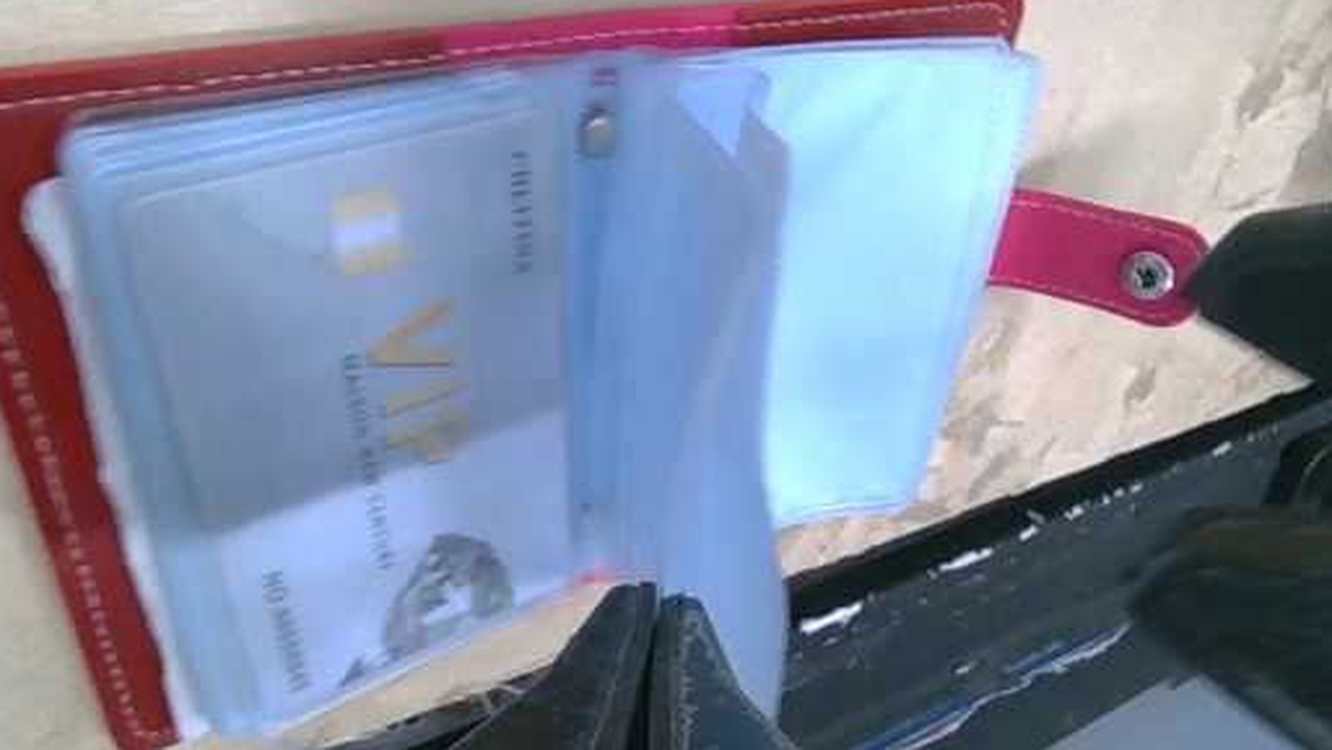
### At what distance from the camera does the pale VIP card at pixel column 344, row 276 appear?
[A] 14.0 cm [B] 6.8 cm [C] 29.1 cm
[A]

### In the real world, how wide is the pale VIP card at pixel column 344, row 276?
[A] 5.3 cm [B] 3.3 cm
[A]

